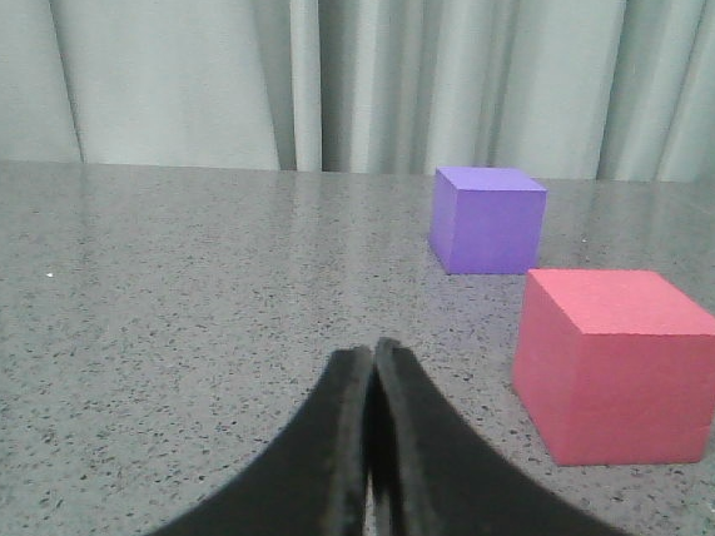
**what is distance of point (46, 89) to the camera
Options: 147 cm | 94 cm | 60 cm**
60 cm

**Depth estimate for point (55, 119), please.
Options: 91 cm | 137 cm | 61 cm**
61 cm

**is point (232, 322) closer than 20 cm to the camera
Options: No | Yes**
No

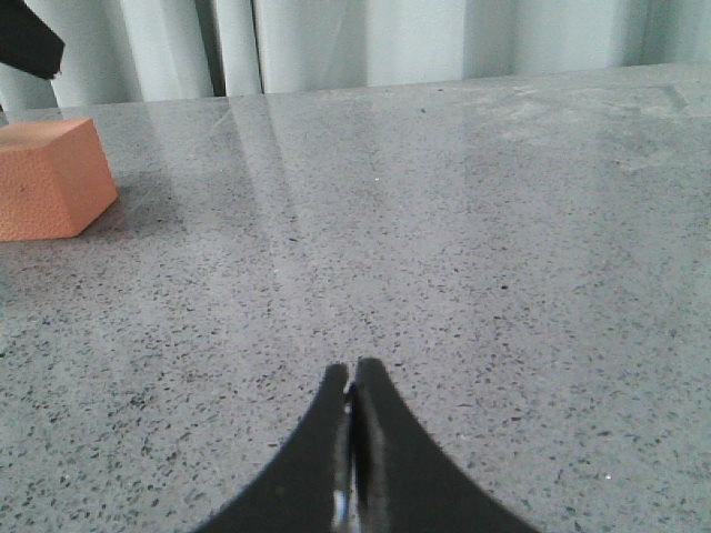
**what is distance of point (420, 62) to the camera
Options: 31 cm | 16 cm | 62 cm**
62 cm

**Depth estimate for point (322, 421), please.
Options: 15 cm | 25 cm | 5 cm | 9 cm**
9 cm

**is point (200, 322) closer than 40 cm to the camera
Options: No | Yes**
Yes

